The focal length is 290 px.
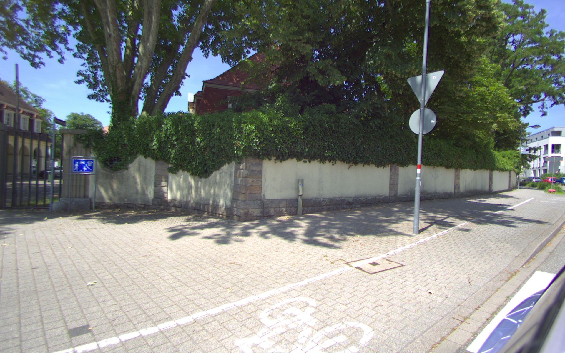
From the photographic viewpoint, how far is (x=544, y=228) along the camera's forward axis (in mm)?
7381

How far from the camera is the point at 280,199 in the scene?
8.79 metres

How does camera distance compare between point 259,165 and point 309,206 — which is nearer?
point 259,165

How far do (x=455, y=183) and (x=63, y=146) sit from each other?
57.6 feet

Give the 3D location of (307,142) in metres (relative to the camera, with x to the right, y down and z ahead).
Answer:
(0.89, -0.92, 9.03)

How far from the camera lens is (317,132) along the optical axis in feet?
29.9

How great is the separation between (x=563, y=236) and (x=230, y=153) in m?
8.67

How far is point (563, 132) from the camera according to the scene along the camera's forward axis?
73.2 m

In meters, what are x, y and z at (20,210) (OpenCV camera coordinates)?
(-9.01, 1.25, 10.19)

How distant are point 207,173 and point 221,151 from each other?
3.66ft

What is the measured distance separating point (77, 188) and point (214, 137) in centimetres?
589

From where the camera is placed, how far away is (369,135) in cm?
1044

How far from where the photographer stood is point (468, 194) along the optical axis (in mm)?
15983

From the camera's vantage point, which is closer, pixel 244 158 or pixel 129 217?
pixel 244 158

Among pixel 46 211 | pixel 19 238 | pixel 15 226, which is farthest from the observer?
pixel 46 211

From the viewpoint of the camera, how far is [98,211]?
10168 mm

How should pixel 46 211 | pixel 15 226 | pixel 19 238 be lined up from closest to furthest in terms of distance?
pixel 19 238
pixel 15 226
pixel 46 211

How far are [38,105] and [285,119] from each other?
49.2 m

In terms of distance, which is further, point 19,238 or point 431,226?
point 431,226

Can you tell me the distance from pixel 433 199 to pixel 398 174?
3.09 meters

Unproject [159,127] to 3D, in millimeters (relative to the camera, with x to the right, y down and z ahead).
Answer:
(-4248, -1559, 10424)

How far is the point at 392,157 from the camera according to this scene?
441 inches

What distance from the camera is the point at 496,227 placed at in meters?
7.25
